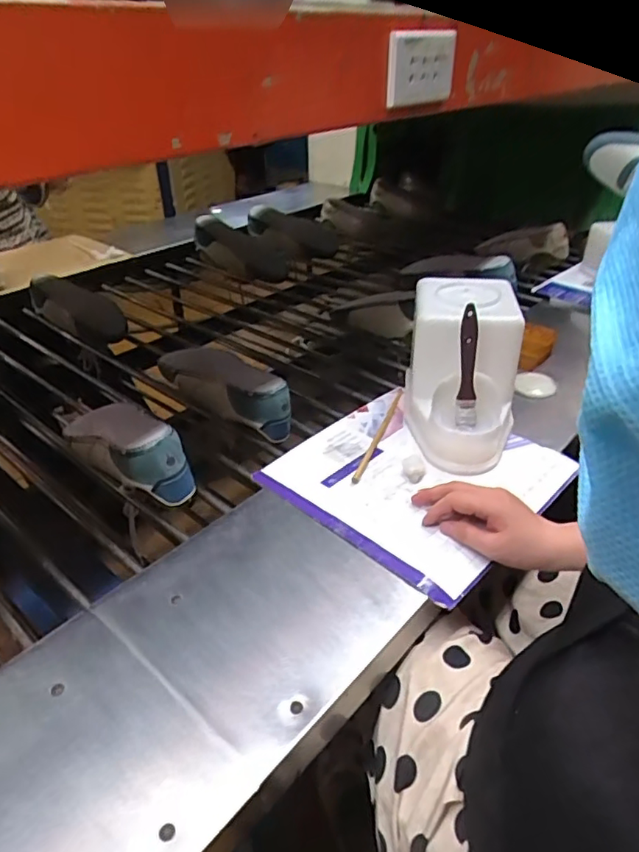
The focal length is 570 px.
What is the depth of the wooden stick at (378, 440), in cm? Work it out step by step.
Endpoints: (403, 390), (353, 484)
True span ~ 14.4 cm
Apparent span = sqrt((403 - 353)**2 + (484 - 390)**2) = 106 px
Depth = focal length * true span / apparent span = 570 * 14.4 / 106 = 77.4 cm
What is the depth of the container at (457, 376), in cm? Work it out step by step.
Endpoints: (474, 278), (451, 474)
True span ~ 25.9 cm
Apparent span = sqrt((474 - 451)**2 + (474 - 278)**2) = 197 px
Depth = focal length * true span / apparent span = 570 * 25.9 / 197 = 74.9 cm
